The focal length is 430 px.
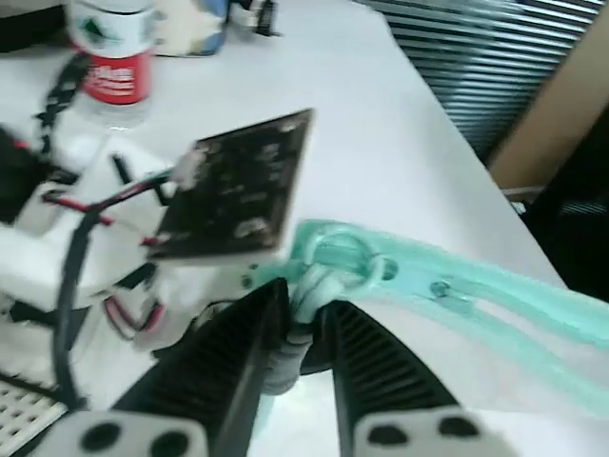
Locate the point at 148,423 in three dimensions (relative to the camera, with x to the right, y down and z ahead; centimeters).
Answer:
(-2.8, 3.3, 7.4)

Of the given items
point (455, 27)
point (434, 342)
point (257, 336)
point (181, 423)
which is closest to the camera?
point (181, 423)

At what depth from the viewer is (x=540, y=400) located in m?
0.40

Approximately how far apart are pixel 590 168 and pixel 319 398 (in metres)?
0.51

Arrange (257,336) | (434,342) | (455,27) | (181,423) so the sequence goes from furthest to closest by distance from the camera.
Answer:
(455,27) → (434,342) → (257,336) → (181,423)

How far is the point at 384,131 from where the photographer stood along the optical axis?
0.52m

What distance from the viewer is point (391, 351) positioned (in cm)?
10.2

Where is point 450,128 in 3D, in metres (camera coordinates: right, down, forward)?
(0.183, -0.135, 0.575)

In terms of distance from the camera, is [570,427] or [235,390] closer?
[235,390]

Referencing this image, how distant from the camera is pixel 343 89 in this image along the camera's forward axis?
0.54m

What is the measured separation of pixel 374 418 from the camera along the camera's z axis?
0.260 feet

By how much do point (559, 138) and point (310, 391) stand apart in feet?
3.69

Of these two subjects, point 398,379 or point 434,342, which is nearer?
point 398,379

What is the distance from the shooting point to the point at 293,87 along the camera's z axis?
509 millimetres

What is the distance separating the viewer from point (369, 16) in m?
0.66

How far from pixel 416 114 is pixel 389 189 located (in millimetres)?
150

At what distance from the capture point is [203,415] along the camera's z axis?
0.264 ft

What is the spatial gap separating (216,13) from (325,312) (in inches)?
16.96

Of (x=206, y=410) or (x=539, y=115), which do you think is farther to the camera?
(x=539, y=115)

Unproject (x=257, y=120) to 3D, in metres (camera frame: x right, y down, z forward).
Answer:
(-0.060, -0.116, 0.458)

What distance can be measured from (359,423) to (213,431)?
27mm

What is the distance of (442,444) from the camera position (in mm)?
72

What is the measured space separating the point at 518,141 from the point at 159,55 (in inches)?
40.04
